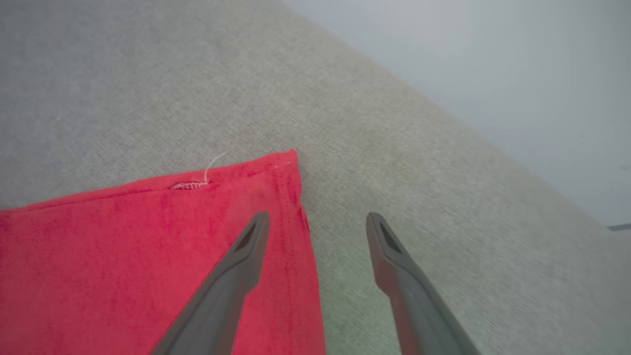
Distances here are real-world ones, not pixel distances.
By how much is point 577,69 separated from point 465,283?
260 millimetres

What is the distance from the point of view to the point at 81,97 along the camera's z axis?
167 mm

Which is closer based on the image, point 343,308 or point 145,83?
point 343,308

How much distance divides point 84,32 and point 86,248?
0.177 m

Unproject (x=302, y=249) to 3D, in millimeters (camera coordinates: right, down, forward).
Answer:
(-8, 44, 150)

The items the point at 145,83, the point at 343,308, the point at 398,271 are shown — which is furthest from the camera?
the point at 145,83

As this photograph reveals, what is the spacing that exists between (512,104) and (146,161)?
1.315ft

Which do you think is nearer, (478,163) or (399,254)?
(399,254)

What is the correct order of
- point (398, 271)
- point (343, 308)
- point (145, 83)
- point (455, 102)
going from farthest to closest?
point (455, 102)
point (145, 83)
point (343, 308)
point (398, 271)

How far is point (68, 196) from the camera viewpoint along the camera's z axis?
14.4 centimetres

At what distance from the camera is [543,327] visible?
0.516 ft

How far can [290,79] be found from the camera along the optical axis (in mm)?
196

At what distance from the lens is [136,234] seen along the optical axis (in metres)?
0.137

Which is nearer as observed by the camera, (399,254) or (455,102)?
(399,254)

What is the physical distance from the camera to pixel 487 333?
151mm

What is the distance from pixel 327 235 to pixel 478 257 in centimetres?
10.6

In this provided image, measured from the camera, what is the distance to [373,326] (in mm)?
143

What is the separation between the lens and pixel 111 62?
0.589 feet

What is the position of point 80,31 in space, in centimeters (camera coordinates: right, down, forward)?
(-19.0, -11.8, 18.7)

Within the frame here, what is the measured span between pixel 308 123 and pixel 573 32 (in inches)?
10.61

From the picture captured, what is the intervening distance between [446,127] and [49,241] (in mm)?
279

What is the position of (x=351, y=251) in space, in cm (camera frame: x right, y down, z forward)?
(2.3, 4.7, 15.5)

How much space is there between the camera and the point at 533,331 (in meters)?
0.156
